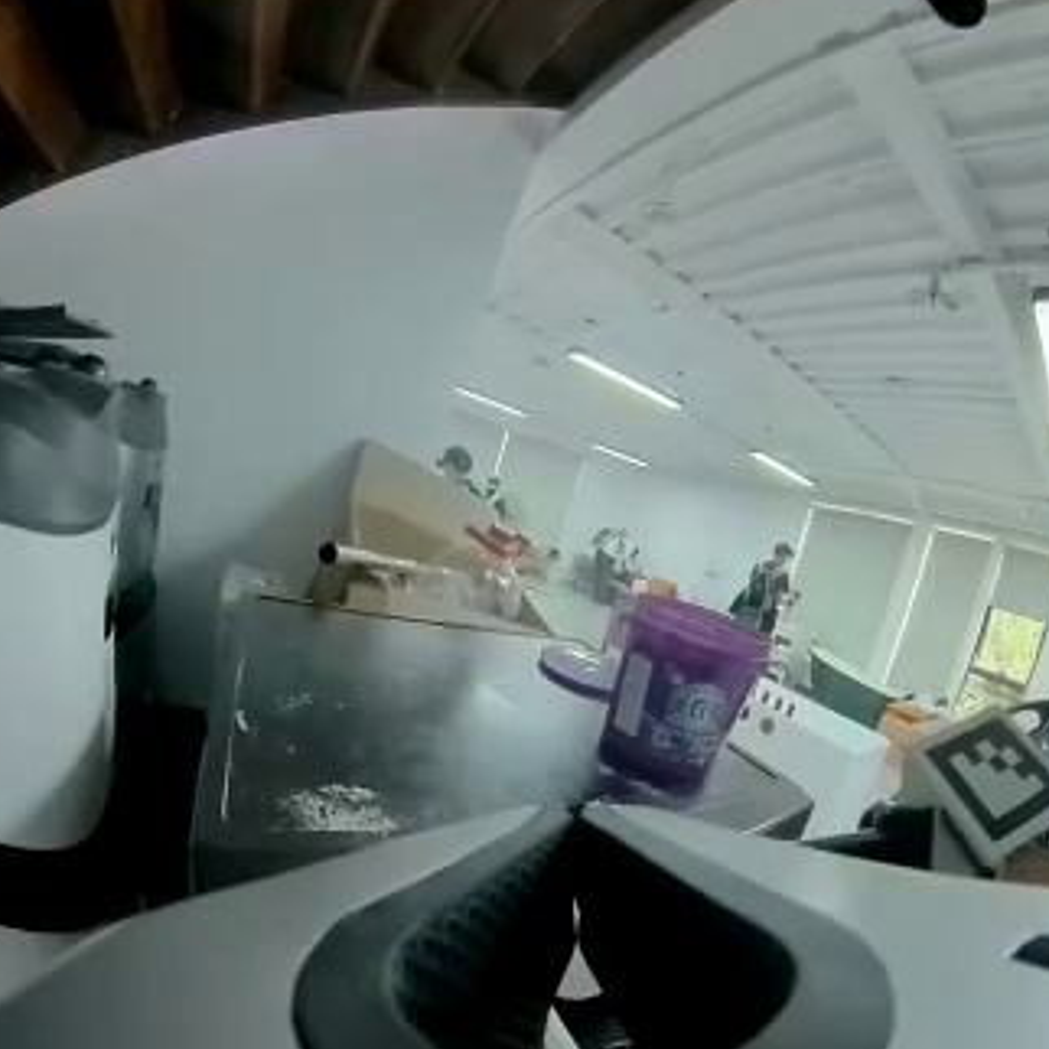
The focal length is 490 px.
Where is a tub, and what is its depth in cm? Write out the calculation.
Position in the image: (682, 695)
Endpoints: (617, 671), (735, 718)
Apparent span = √((735 − 617)² + (718 − 671)²) = 127 px
Real span ≈ 13.0 cm
Distance = focal length × real span / apparent span = 490 × 13.0 / 127 = 50.2 cm
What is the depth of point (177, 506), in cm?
122.5
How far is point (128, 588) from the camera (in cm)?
84.2
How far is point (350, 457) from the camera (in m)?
1.487
